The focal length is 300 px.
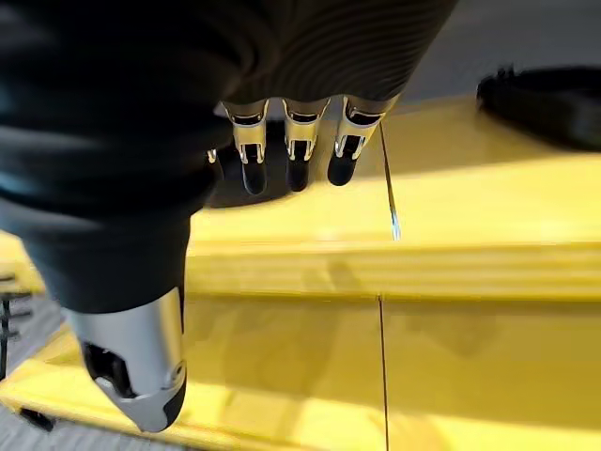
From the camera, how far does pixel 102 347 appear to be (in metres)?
0.075

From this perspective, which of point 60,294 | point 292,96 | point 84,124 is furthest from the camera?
point 292,96

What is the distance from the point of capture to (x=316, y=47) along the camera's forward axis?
6.9 cm

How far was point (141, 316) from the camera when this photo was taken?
2.87 inches

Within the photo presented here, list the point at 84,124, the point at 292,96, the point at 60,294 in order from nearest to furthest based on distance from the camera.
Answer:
1. the point at 84,124
2. the point at 60,294
3. the point at 292,96

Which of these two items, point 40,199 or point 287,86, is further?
point 287,86

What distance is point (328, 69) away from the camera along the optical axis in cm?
7.6

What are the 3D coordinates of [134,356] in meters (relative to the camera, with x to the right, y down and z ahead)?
(-0.040, 0.031, 0.079)

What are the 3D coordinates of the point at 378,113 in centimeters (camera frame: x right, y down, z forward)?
(3.6, -4.9, 11.5)

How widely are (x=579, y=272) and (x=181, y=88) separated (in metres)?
0.284

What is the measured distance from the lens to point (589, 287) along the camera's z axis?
8.59 inches

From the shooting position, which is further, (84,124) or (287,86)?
(287,86)

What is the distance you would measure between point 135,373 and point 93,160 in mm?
62

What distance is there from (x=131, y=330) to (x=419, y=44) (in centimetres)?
9.9

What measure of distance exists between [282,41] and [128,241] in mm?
52

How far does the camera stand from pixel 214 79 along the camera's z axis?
5.3 centimetres

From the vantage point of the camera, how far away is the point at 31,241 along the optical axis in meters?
0.054

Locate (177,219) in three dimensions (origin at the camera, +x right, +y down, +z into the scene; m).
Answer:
(-0.023, -0.004, 0.062)

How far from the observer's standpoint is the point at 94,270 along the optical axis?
6.1cm

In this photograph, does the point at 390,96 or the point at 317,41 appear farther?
the point at 390,96

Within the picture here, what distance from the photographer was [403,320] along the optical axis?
50.4cm
